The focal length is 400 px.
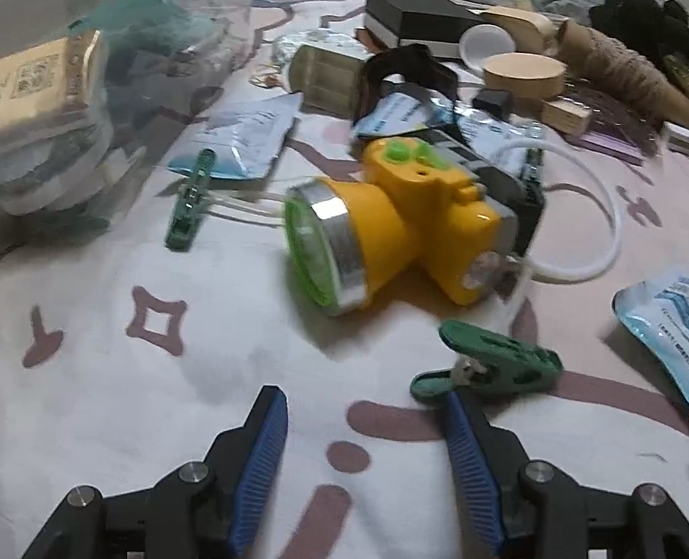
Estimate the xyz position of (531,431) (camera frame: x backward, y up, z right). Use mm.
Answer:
(-111, -49, 60)

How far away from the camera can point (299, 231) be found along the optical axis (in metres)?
0.145

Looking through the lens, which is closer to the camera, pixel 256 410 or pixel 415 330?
pixel 256 410

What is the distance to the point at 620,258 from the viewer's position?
0.161m

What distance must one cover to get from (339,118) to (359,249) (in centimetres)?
16.9

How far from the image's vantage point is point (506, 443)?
0.273 feet

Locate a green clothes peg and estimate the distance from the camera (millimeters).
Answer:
(486, 370), 115 millimeters

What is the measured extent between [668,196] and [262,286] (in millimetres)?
264

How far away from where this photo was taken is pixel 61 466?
94mm

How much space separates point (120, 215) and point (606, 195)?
0.932ft

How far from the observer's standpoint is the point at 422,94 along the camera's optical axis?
0.232 m

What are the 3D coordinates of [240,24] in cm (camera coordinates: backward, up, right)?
(-34.6, 27.0, -11.3)

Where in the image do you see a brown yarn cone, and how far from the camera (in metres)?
(624,73), 0.238 metres

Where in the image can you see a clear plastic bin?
(18, 67)

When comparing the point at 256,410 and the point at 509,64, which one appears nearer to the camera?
the point at 256,410

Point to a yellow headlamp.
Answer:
[392, 231]

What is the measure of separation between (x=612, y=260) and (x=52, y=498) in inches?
9.70

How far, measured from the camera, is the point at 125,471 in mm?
97

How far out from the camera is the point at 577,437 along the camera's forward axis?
106 millimetres

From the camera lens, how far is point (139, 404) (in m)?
0.114

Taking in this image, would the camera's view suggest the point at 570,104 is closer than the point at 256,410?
No

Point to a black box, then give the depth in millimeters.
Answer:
(418, 15), 290 millimeters
